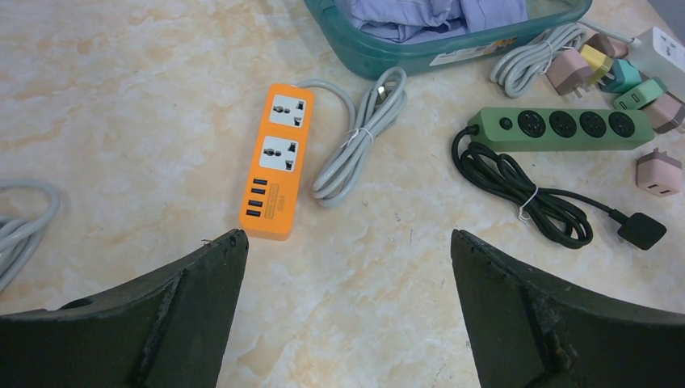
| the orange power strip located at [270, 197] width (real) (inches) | 1.9 |
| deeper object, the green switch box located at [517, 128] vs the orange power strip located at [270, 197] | green switch box |
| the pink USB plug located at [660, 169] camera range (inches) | 17.1 |
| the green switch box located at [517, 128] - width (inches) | 2.0 |
